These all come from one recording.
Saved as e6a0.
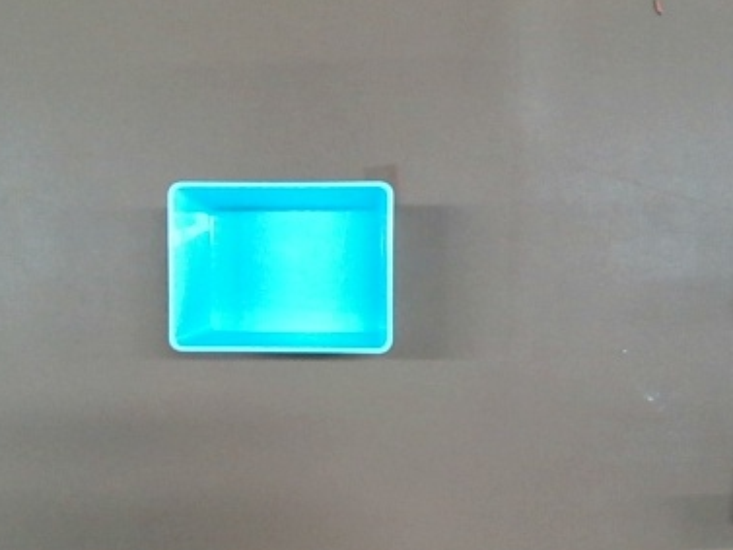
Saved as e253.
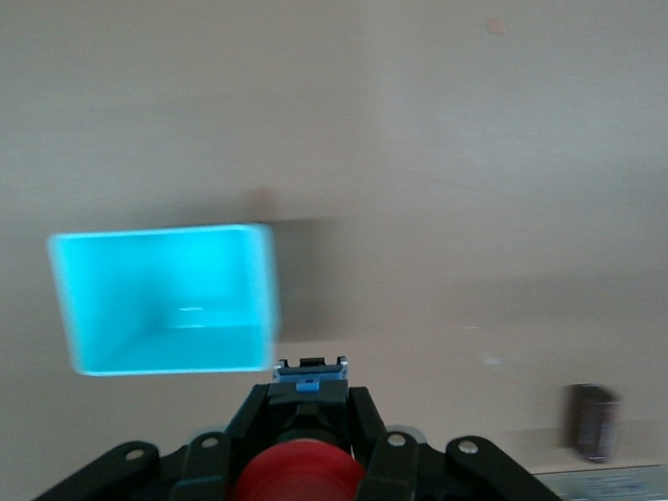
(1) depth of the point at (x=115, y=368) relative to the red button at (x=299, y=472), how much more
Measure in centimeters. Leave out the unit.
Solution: 20.7
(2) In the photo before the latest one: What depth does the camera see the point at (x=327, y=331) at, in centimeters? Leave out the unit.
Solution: 55.6
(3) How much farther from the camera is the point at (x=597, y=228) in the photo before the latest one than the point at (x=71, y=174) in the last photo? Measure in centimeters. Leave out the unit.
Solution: 19.7
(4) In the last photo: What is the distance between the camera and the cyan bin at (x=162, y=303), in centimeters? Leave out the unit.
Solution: 37.6
